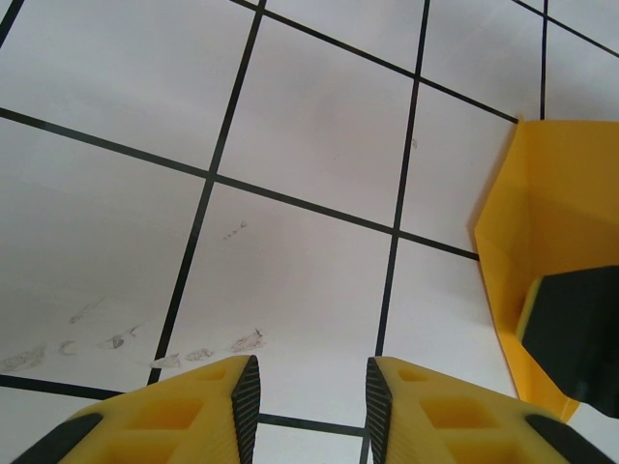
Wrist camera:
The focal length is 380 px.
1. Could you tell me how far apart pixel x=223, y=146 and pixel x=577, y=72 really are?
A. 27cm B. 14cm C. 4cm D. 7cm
A. 27cm
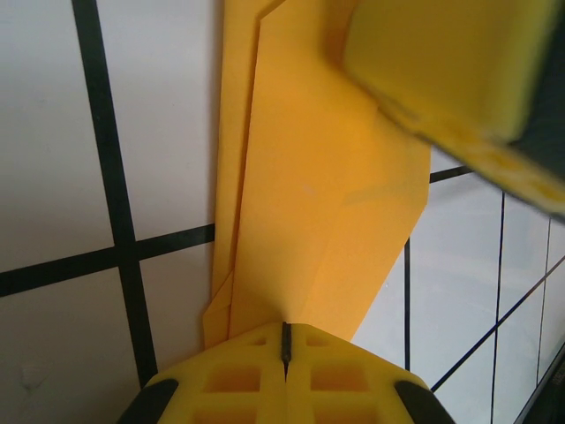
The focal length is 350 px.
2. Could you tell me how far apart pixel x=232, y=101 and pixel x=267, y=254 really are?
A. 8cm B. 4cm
B. 4cm
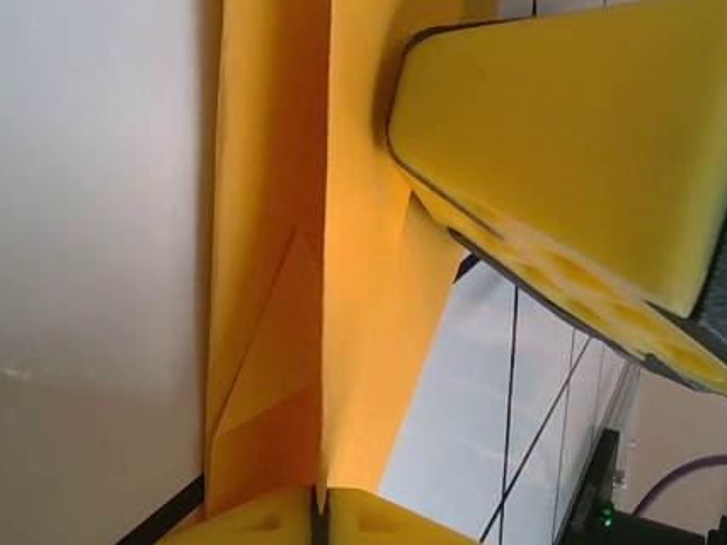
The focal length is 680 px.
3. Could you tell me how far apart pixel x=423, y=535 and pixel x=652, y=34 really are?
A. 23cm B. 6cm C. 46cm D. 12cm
B. 6cm
